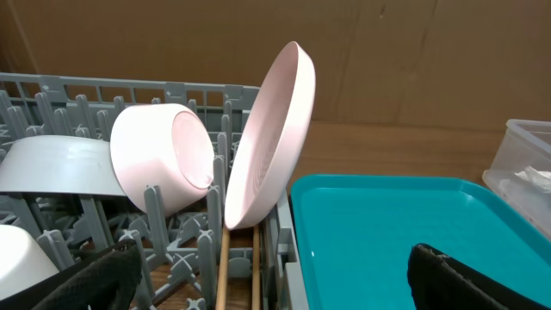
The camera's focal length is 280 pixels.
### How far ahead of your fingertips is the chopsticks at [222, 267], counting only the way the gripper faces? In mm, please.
104

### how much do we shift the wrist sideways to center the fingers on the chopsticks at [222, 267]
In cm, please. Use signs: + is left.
4.6

